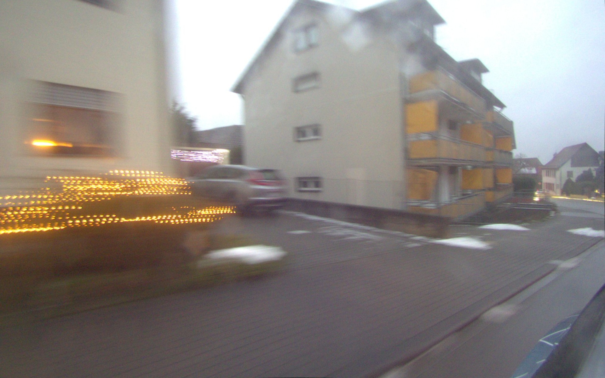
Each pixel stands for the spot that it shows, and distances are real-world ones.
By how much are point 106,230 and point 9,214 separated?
0.96 meters

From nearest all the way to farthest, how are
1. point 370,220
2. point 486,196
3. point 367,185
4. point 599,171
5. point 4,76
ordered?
1. point 4,76
2. point 370,220
3. point 367,185
4. point 486,196
5. point 599,171

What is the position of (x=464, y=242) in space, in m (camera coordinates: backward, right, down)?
(-7.71, 4.10, 1.35)

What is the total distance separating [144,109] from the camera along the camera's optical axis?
660 cm

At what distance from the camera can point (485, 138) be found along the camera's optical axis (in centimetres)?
2286

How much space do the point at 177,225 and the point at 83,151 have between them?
3.32 m

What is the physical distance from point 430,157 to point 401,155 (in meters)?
1.22

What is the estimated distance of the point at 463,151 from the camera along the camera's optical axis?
1574 centimetres

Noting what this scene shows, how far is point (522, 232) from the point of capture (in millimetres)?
9857

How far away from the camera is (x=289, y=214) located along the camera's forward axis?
36.2ft

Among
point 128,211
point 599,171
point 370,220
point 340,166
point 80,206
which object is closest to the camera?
point 80,206

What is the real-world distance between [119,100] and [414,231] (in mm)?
7780

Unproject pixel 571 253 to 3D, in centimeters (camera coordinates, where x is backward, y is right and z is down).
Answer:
(-717, 626, 150)

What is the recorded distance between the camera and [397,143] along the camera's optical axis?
14.2 meters

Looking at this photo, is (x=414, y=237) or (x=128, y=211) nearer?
(x=128, y=211)

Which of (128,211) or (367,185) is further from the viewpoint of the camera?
(367,185)

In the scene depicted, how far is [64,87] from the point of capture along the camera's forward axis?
5.67m

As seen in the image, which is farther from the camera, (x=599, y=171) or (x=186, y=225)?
(x=599, y=171)

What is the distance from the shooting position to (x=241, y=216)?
1007 cm

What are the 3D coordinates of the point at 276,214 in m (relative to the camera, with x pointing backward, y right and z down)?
(-10.92, -0.76, 0.97)

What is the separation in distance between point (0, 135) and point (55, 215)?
3.06 meters

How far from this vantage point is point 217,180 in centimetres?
1085

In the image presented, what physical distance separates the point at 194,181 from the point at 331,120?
8089mm
